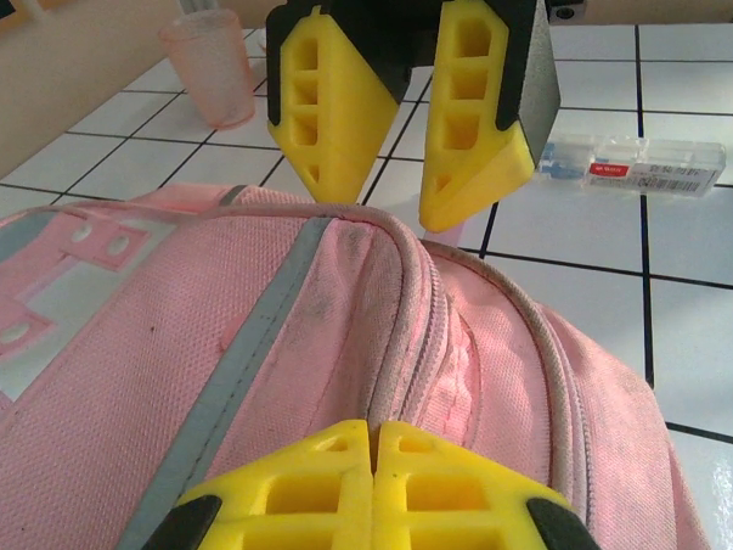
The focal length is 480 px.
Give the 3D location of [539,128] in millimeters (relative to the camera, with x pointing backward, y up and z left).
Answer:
(-143, 44, -51)

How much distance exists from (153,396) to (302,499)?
89 millimetres

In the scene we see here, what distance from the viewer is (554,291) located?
299mm

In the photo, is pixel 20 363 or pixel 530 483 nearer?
pixel 530 483

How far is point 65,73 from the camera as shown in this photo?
1.894 ft

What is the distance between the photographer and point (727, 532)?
0.658ft

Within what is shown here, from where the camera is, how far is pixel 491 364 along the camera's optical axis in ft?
0.421

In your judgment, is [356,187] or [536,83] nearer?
[536,83]

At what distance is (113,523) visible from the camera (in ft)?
0.409

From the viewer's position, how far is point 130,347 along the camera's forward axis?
15.7cm

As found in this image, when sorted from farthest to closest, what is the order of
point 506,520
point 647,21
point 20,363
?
point 647,21 > point 20,363 > point 506,520

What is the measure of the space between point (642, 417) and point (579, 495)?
0.158 feet

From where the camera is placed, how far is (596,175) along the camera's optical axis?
344 mm

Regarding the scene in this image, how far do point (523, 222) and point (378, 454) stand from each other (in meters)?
0.296

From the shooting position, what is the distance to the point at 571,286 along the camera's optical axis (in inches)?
11.80

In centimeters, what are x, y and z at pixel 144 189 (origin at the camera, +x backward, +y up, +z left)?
(-44.5, 8.0, 20.8)

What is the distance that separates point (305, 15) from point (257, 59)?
0.524 metres

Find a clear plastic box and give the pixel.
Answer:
[636, 166]
